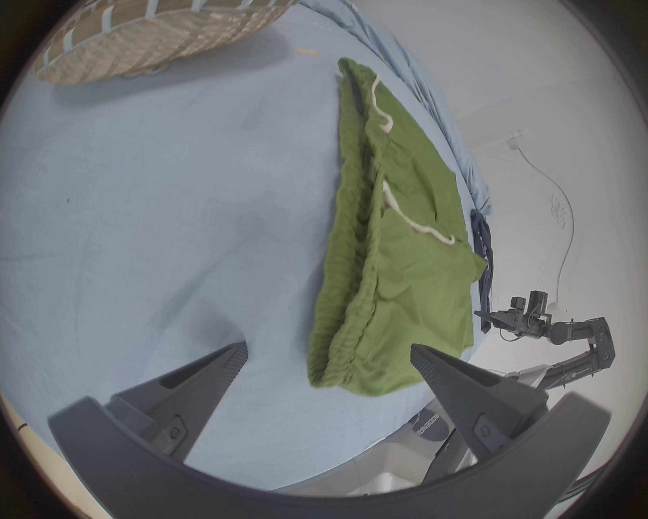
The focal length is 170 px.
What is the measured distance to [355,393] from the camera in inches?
4.58

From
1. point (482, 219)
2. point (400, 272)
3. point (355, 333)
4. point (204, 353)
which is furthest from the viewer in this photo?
point (482, 219)

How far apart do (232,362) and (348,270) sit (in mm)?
92

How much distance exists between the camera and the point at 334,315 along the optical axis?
0.112 m

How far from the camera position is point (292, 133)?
4.84 inches

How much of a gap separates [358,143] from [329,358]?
0.603ft

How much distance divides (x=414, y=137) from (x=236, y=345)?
43.5 centimetres

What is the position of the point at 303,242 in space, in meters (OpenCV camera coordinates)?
(-0.015, -0.011, 0.120)

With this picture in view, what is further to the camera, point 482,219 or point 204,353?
point 482,219

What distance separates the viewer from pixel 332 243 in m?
0.124

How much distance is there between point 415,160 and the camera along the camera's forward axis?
0.539ft

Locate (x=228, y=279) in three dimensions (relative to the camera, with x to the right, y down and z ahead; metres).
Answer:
(-0.054, 0.011, 0.090)

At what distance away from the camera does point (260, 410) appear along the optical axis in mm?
88

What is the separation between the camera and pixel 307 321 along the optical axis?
116 millimetres

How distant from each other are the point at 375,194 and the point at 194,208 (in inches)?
4.72

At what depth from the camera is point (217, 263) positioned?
0.287 ft

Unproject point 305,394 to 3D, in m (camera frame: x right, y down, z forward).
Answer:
(-0.014, 0.100, 0.108)

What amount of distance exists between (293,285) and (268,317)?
0.084 feet

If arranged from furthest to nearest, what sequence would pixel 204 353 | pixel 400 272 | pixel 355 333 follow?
pixel 400 272 > pixel 355 333 > pixel 204 353

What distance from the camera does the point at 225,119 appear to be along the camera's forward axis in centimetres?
9.2

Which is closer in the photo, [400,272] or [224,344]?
[224,344]

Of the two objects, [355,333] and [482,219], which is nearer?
[355,333]
